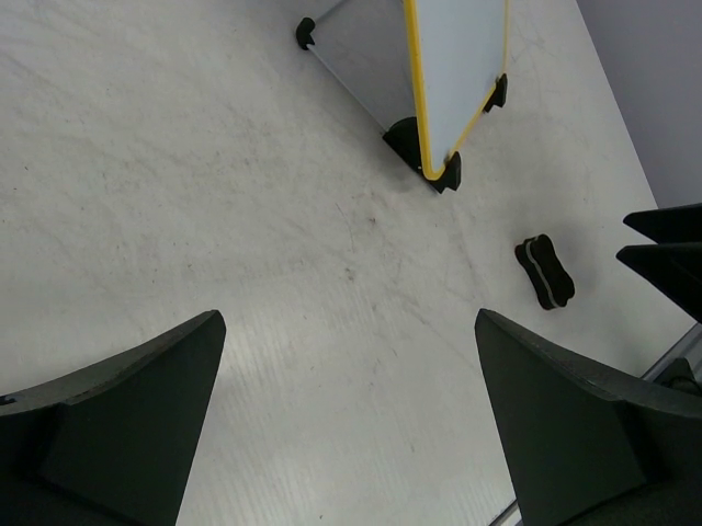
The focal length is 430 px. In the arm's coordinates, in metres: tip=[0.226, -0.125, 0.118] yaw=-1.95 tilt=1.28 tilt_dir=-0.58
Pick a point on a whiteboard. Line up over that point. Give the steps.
Whiteboard: pixel (456, 37)
Where the gripper would land: (238, 356)
Error right in the image ≈ 0.109 m
Error up in the image ≈ 0.221 m
Image right, in the arm's axes = (cos(yaw), sin(yaw)) = (cos(-1.95), sin(-1.95)) = (-0.370, -0.929)
Image up, in the arm's axes = (-sin(yaw), cos(yaw)) = (0.929, -0.370)
Move = error right × image right + error up × image up = 0.109 × (-0.370, -0.929) + 0.221 × (0.929, -0.370) = (0.165, -0.183) m
Target = tip + move = (0.226, -0.125) + (0.165, -0.183) = (0.391, -0.308) m
Length of the move = √(0.165² + (-0.183)²) = 0.246 m
Lined up before moving (within 0.02 m)? 0.246 ≥ 0.02, so no
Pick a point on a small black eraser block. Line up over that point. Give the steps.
Small black eraser block: pixel (554, 287)
Where the gripper would land: (238, 356)
Error right in the image ≈ 0.300 m
Error up in the image ≈ 0.086 m
Image right, in the arm's axes = (cos(yaw), sin(yaw)) = (cos(-1.95), sin(-1.95)) = (-0.370, -0.929)
Image up, in the arm's axes = (-sin(yaw), cos(yaw)) = (0.929, -0.370)
Move = error right × image right + error up × image up = 0.300 × (-0.370, -0.929) + 0.086 × (0.929, -0.370) = (-0.031, -0.311) m
Target = tip + move = (0.226, -0.125) + (-0.031, -0.311) = (0.195, -0.436) m
Length of the move = √((-0.031)² + (-0.311)²) = 0.313 m
Lined up before moving (within 0.02 m)? 0.313 ≥ 0.02, so no
